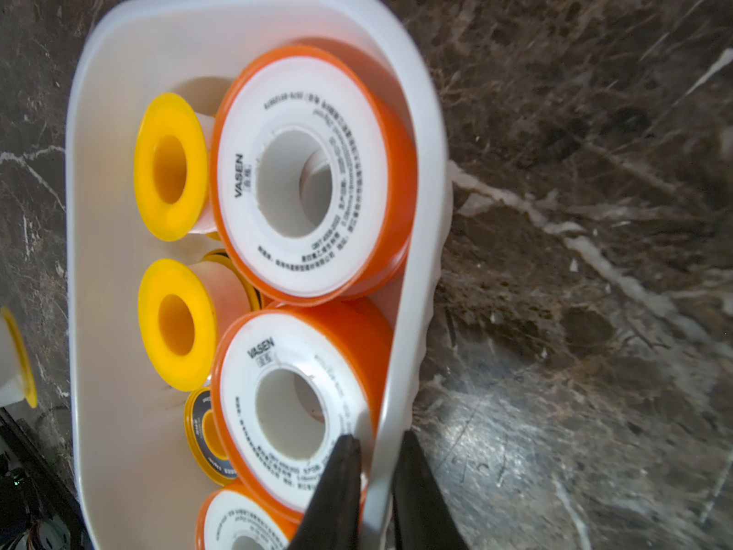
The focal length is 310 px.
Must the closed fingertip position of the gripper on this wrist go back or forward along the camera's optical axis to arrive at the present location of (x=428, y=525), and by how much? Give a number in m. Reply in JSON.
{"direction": "back", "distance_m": 0.036}

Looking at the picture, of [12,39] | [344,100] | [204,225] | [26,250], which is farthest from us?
[26,250]

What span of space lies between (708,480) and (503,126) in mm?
133

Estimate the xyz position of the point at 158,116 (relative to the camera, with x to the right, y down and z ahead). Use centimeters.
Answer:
(-8.8, -6.2, 13.2)

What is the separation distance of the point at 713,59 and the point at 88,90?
0.224 meters

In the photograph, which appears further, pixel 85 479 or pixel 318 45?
pixel 85 479

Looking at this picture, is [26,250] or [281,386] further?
[26,250]

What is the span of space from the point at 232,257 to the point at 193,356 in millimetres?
55

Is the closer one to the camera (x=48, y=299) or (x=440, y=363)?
(x=440, y=363)

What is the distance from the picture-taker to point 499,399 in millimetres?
128

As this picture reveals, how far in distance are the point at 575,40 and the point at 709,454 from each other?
0.450ft

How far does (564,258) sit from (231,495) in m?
0.160

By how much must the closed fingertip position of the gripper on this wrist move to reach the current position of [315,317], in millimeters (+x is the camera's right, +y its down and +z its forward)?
(-20, -37, 5)

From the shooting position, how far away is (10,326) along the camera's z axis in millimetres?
370

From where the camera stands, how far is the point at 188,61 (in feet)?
0.439

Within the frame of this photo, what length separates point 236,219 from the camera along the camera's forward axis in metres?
0.111

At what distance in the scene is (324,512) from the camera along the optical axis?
0.064m

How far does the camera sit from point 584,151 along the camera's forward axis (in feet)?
0.345

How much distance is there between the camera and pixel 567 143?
0.107 m

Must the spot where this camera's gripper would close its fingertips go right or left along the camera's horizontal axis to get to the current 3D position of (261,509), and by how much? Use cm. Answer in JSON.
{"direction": "left", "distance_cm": 4.4}

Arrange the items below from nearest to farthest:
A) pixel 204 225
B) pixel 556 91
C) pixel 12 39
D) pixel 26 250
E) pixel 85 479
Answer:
pixel 556 91, pixel 204 225, pixel 85 479, pixel 12 39, pixel 26 250

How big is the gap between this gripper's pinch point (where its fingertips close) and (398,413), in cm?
2.1

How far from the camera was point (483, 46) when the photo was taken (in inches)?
4.57

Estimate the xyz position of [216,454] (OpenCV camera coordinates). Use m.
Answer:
(-0.088, 0.098, 0.184)

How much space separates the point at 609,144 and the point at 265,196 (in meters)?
0.119

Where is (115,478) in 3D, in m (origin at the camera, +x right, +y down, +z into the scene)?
(-0.135, 0.102, 0.171)

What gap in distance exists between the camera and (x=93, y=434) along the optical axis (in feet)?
0.537
